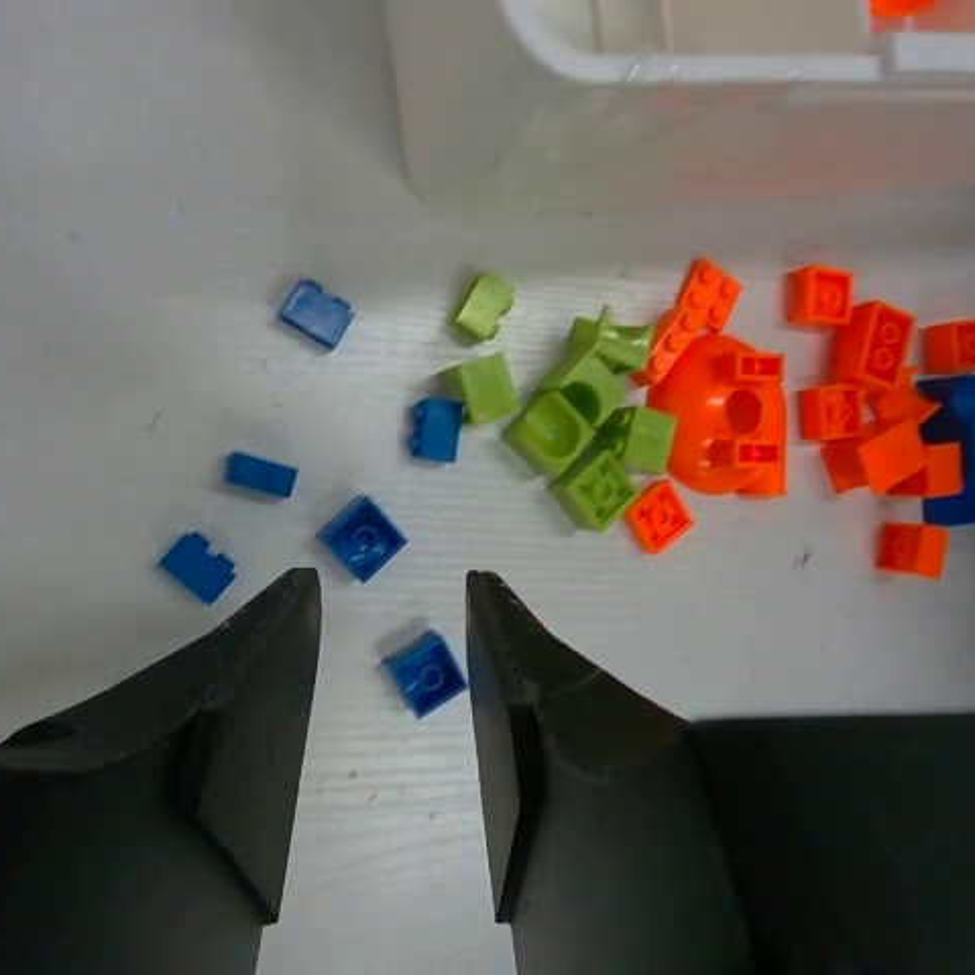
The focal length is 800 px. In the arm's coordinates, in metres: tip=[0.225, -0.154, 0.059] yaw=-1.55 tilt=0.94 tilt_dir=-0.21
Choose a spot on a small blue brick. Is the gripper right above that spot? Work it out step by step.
Small blue brick: at (426, 672)
Where the gripper would land: (353, 569)
Offset right in the image: about 0.019 m
Offset up in the image: about -0.026 m
Image right, in the arm's axes = (cos(yaw), sin(yaw)) = (cos(-1.55), sin(-1.55)) = (0.021, -1.000)
Image up, in the arm's axes = (-sin(yaw), cos(yaw)) = (1.000, 0.021)
Move = offset right * image right + offset up * image up = 0.019 * (0.021, -1.000) + (-0.026) * (1.000, 0.021) = (-0.026, -0.020) m
New position = tip + move = (0.225, -0.154) + (-0.026, -0.020) = (0.199, -0.174) m
Length of the move = sqrt((-0.026)^2 + (-0.020)^2) = 0.033 m
Lined up (within 0.02 m)? 0.033 >= 0.02, so no
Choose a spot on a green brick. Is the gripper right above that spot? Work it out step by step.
Green brick: at (595, 489)
Where the gripper would land: (353, 569)
Offset right in the image: about 0.064 m
Offset up in the image: about 0.020 m
Image right, in the arm's axes = (cos(yaw), sin(yaw)) = (cos(-1.55), sin(-1.55)) = (0.021, -1.000)
Image up, in the arm's axes = (-sin(yaw), cos(yaw)) = (1.000, 0.021)
Move = offset right * image right + offset up * image up = 0.064 * (0.021, -1.000) + 0.020 * (1.000, 0.021) = (0.021, -0.064) m
New position = tip + move = (0.225, -0.154) + (0.021, -0.064) = (0.246, -0.218) m
Length of the move = sqrt(0.021^2 + (-0.064)^2) = 0.067 m
Lined up (within 0.02 m)? 0.067 >= 0.02, so no
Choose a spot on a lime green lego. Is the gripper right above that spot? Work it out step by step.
Lime green lego: at (548, 436)
Where the gripper would land: (353, 569)
Offset right in the image: about 0.052 m
Offset up in the image: about 0.034 m
Image right, in the arm's axes = (cos(yaw), sin(yaw)) = (cos(-1.55), sin(-1.55)) = (0.021, -1.000)
Image up, in the arm's axes = (-sin(yaw), cos(yaw)) = (1.000, 0.021)
Move = offset right * image right + offset up * image up = 0.052 * (0.021, -1.000) + 0.034 * (1.000, 0.021) = (0.035, -0.051) m
New position = tip + move = (0.225, -0.154) + (0.035, -0.051) = (0.260, -0.205) m
Length of the move = sqrt(0.035^2 + (-0.051)^2) = 0.062 m
Lined up (within 0.02 m)? 0.062 >= 0.02, so no
